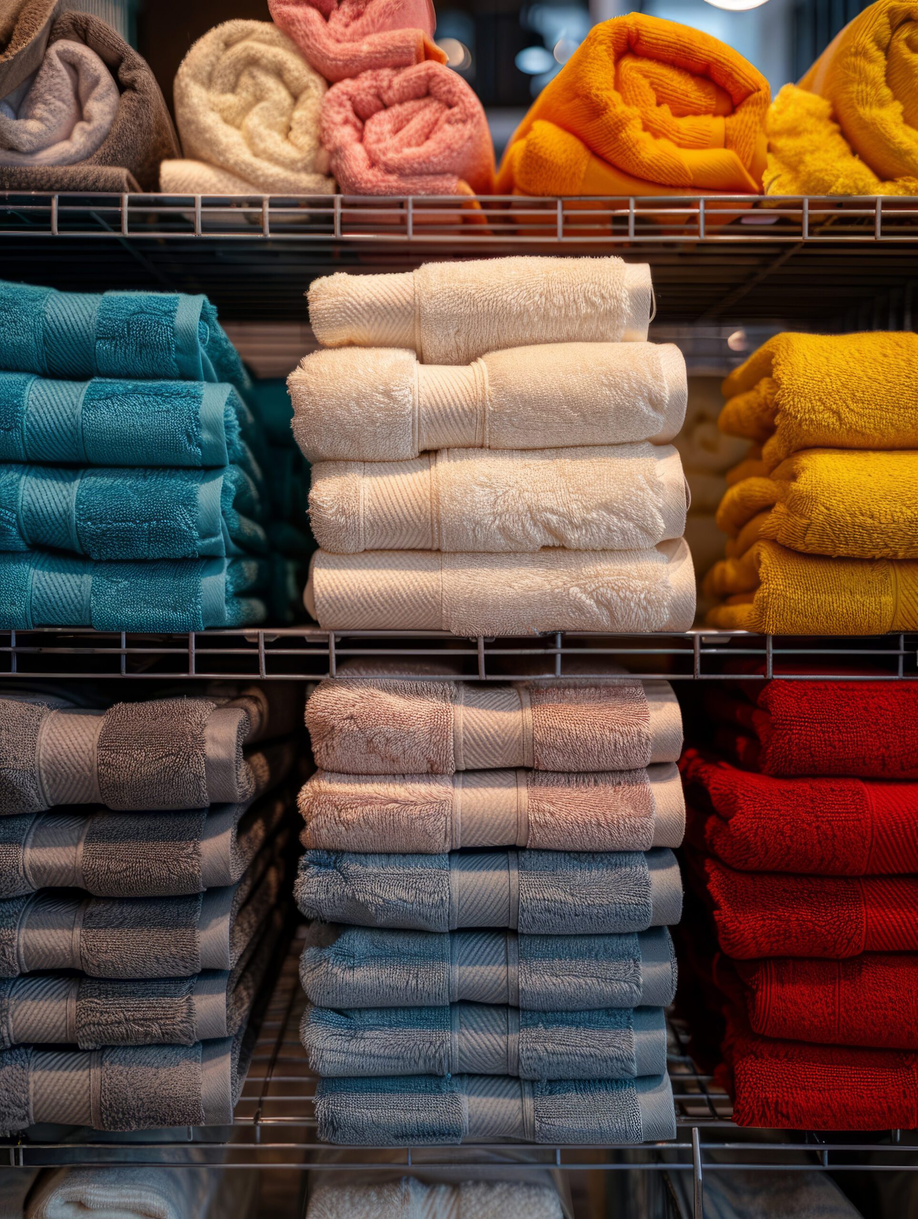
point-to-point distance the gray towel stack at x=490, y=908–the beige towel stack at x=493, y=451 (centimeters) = 32.9
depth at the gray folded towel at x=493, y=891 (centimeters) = 60.7
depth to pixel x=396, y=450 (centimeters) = 59.5
